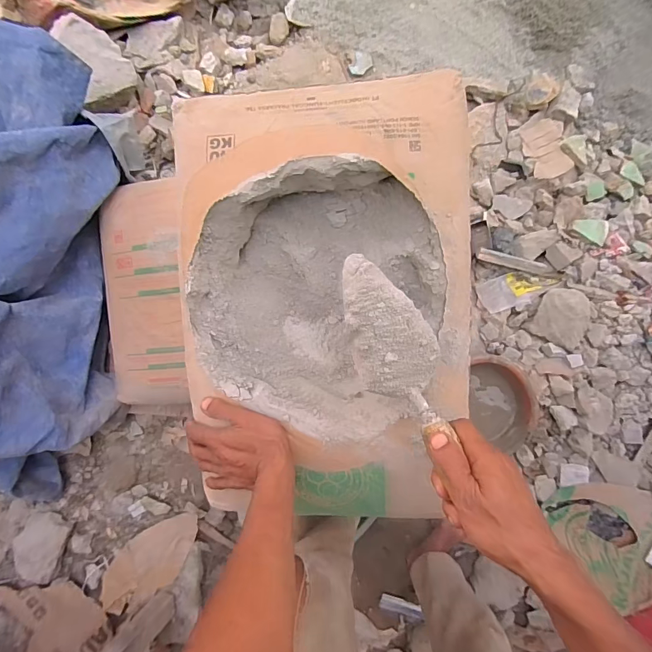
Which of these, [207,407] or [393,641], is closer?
[207,407]

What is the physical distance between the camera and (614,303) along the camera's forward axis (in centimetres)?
107.0

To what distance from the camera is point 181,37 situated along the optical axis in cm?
128.8

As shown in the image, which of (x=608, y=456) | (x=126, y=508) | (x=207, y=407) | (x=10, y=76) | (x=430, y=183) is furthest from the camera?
(x=126, y=508)

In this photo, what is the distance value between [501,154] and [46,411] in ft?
4.805

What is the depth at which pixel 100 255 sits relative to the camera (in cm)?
106.4

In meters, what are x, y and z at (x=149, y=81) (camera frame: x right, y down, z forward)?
(-0.544, -0.755, 1.229)

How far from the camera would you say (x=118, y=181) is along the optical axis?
102.1 centimetres

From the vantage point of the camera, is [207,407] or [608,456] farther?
[608,456]

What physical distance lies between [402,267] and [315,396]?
0.209m

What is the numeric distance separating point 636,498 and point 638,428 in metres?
0.191

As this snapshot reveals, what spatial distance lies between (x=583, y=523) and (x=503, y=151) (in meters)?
1.109

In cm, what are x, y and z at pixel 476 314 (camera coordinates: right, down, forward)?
(43.0, -3.4, 111.9)

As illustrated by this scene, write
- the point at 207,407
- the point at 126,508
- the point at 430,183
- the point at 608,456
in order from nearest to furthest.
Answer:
the point at 430,183 → the point at 207,407 → the point at 608,456 → the point at 126,508

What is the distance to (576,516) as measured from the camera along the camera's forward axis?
1078 millimetres

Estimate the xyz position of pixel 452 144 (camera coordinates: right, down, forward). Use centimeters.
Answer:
(15.2, -21.7, 46.9)

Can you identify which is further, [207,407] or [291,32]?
[291,32]

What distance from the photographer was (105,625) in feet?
3.913

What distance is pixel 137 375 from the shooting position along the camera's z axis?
1010 mm

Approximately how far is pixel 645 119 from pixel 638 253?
453mm

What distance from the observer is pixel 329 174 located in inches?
18.56

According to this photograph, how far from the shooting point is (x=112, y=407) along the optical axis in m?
1.069

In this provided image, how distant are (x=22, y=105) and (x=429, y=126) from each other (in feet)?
3.118
